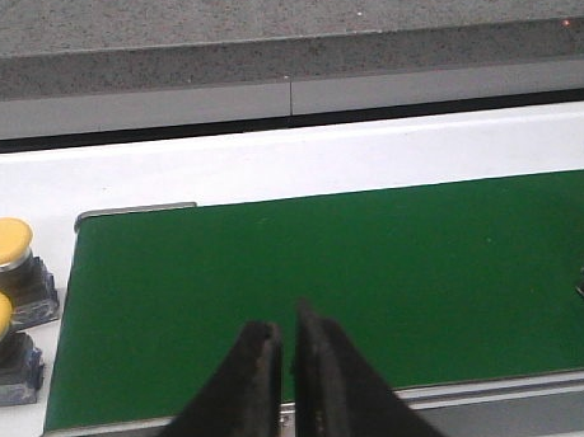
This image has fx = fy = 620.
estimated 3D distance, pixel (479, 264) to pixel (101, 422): 22.8 cm
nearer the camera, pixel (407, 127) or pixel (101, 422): pixel (101, 422)
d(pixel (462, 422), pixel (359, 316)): 8.0 cm
